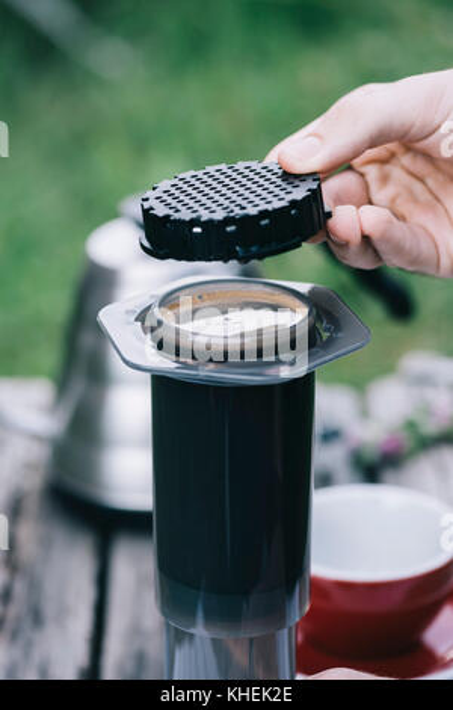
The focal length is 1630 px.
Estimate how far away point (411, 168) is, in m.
0.871
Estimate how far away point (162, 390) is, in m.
0.637
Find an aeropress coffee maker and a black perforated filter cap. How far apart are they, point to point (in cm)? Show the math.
Aeropress coffee maker: pixel (231, 416), depth ≈ 62.6 cm
Black perforated filter cap: pixel (231, 213), depth ≈ 60.6 cm
Gap across the image ≈ 7.6 cm
Depth gap = 62.6 - 60.6 = 2.0 cm
Total distance = √(gap across the image² + depth gap²) = √(7.6² + 2.0²) = 7.9 cm
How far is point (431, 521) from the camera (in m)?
0.782
